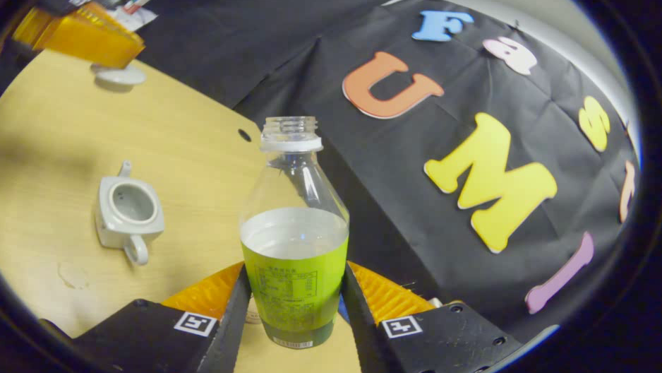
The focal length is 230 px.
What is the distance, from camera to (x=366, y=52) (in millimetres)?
819

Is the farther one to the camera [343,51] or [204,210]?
[343,51]

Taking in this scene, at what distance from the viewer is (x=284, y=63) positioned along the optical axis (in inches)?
30.99

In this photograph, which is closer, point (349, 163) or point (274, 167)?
point (274, 167)

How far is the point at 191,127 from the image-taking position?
0.411 metres

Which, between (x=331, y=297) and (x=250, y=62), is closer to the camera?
(x=331, y=297)

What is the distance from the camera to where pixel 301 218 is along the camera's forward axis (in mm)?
101

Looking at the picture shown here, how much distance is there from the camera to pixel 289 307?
0.106 m

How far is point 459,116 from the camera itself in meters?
0.604

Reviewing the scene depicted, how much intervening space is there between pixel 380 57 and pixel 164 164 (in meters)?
0.914

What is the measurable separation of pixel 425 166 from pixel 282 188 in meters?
0.568

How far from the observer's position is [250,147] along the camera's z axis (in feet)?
2.036

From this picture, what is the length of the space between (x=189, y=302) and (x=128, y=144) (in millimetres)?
289

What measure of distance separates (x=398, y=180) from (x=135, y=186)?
0.578m

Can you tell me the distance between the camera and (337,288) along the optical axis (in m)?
0.122

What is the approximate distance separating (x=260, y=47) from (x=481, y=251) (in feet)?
3.504

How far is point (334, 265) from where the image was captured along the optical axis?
11.0 centimetres

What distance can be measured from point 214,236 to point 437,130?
63.7cm

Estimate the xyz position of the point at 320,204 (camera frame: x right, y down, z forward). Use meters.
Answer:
(-0.004, 0.009, 0.106)

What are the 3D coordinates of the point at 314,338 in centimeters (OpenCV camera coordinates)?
(-0.6, 11.5, 12.3)

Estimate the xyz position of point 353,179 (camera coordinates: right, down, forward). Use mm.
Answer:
(66, -22, 659)

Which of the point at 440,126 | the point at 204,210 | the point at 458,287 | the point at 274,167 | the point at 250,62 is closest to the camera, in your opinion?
the point at 274,167

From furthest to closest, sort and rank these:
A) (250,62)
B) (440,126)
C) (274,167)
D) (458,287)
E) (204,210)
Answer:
(250,62)
(440,126)
(458,287)
(204,210)
(274,167)
